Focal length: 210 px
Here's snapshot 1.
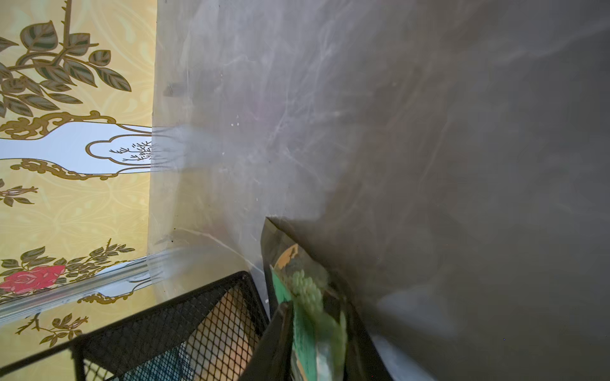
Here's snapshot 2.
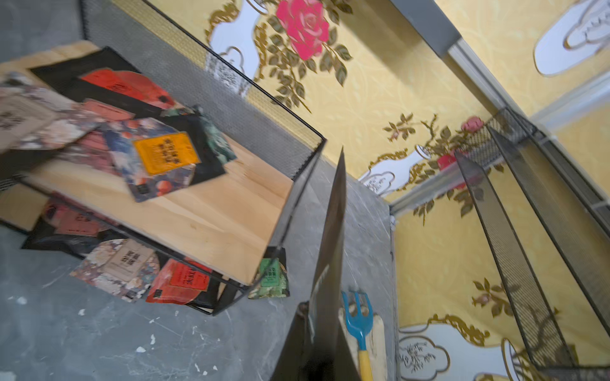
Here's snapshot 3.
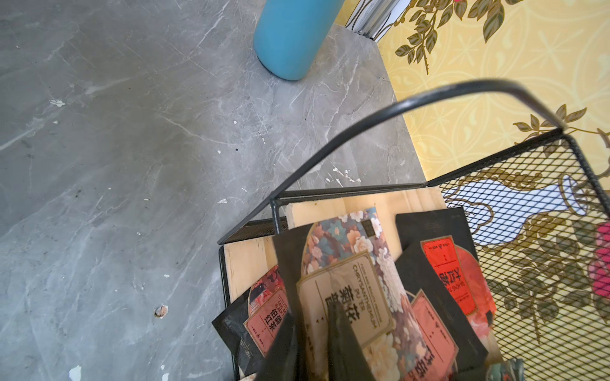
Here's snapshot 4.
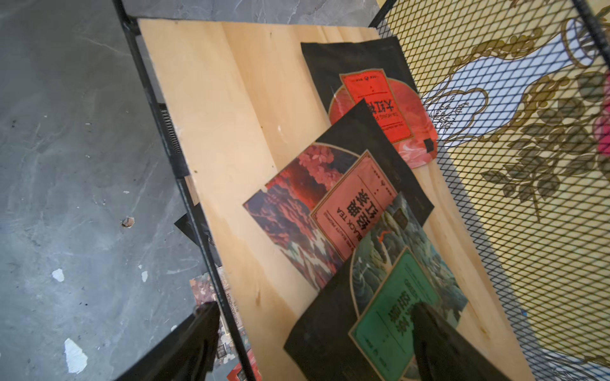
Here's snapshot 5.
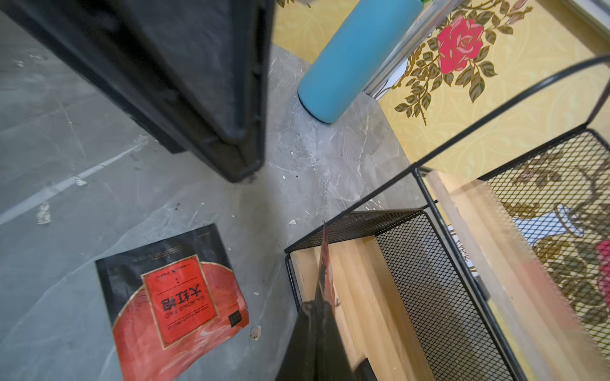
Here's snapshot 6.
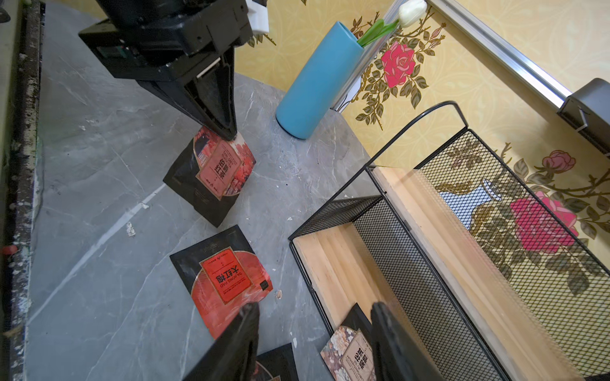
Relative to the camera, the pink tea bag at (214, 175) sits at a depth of 21cm.
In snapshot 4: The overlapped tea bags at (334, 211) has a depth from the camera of 10cm.
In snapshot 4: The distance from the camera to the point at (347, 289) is 10cm.
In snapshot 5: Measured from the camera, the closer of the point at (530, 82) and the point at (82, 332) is the point at (82, 332).
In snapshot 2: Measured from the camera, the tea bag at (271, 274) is 41cm away.
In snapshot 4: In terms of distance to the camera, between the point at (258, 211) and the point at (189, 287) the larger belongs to the point at (189, 287).
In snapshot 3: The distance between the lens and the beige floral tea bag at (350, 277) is 10cm.
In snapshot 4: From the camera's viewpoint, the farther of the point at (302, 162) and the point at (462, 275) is the point at (462, 275).
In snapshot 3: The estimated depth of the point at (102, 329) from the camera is 17cm.
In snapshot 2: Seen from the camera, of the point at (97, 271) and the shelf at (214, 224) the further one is the point at (97, 271).
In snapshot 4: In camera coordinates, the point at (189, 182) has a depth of 9cm.
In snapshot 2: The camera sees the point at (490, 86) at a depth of 51cm.
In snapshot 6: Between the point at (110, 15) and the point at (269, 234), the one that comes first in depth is the point at (110, 15).
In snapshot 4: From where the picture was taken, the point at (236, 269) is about 9cm away.
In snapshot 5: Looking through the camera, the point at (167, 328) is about 15cm away.
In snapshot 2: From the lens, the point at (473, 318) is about 48cm away.
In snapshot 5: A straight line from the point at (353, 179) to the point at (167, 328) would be 32cm long.
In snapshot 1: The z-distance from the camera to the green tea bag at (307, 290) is 9cm.
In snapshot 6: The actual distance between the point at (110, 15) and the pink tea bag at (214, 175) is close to 12cm.
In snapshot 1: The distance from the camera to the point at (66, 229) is 50cm.
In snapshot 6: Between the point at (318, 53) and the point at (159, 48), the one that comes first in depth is the point at (159, 48).
